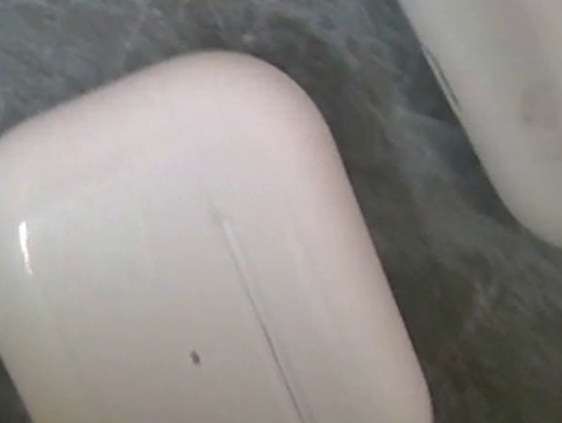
Prompt: What's the depth to pixel (469, 254)? No need to be exact.
Response: approximately 98 mm

Prompt: If I'm looking through this camera, how far away is pixel (129, 250)? No need to be exact.
Response: approximately 77 mm

Prompt: What's the length of the vector from pixel (542, 2) to pixel (268, 284)? No need to be exact.
Response: approximately 41 mm

